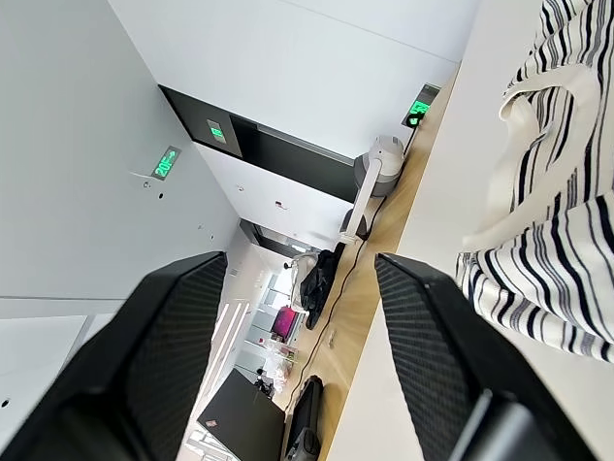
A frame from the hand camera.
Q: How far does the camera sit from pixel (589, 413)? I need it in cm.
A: 11.9 cm
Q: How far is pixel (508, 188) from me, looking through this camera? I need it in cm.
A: 20.2 cm
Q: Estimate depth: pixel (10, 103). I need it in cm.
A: 150.2 cm
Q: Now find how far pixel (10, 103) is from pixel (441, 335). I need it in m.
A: 2.225 m
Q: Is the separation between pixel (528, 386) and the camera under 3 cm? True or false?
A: false
